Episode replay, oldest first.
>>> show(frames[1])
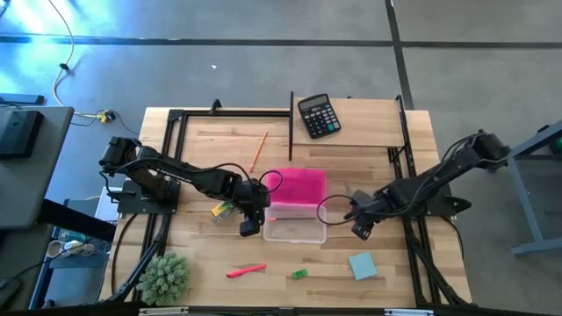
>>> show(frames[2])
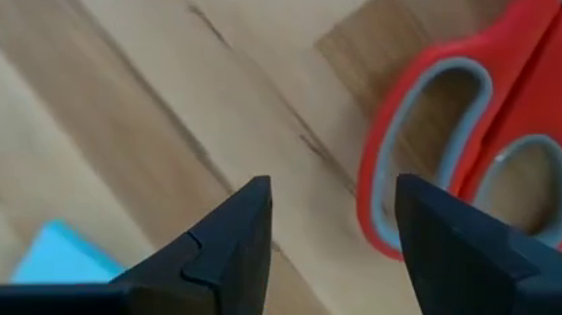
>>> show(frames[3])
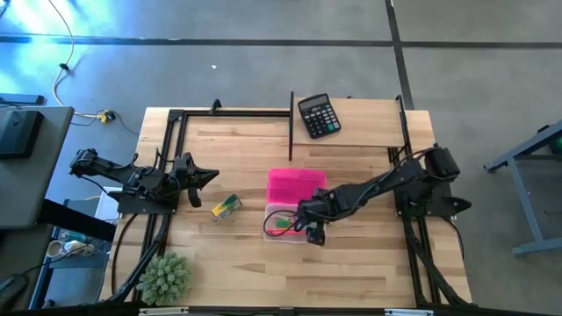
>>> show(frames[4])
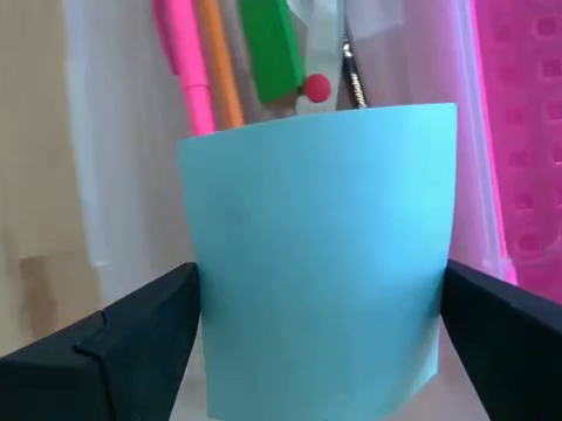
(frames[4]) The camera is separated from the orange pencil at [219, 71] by 14.8 cm.
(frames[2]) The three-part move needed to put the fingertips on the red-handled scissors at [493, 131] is 5.1 cm to the right, 0.4 cm up and 3.3 cm forward.
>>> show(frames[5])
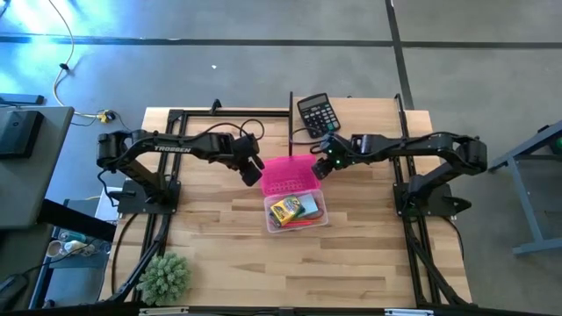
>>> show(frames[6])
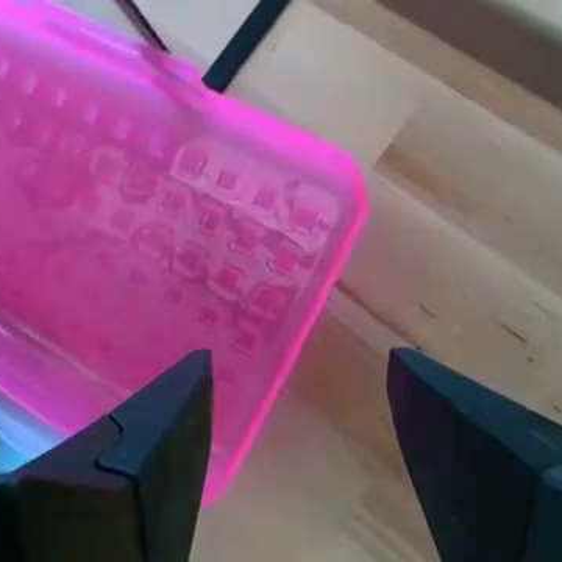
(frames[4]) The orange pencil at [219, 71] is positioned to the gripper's left.
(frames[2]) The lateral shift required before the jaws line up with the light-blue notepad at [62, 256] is 10.9 cm to the left.
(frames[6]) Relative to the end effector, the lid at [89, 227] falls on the left.
